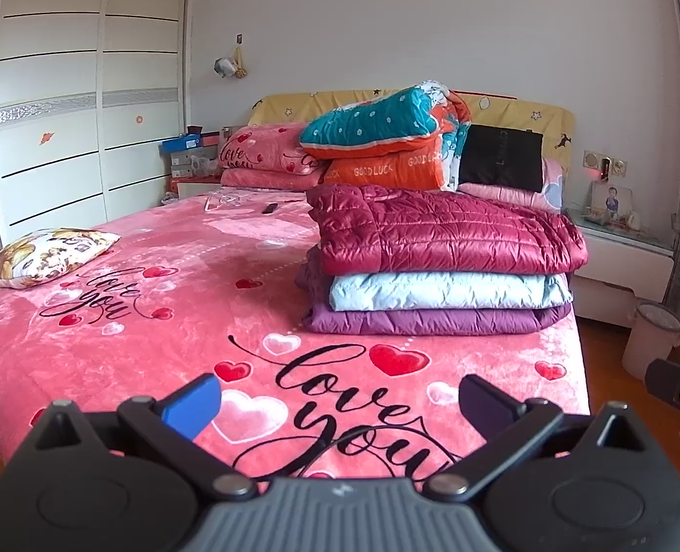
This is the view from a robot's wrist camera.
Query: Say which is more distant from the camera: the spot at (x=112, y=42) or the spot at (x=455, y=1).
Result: the spot at (x=112, y=42)
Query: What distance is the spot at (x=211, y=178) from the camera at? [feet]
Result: roughly 7.2 ft
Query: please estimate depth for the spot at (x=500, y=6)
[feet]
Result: roughly 4.3 ft
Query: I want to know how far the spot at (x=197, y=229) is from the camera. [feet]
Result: roughly 3.5 ft
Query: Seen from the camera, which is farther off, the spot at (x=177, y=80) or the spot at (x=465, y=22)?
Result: the spot at (x=177, y=80)
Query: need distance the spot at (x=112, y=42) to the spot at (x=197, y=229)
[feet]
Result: roughly 6.1 ft
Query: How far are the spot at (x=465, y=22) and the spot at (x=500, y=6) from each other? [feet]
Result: roughly 0.7 ft
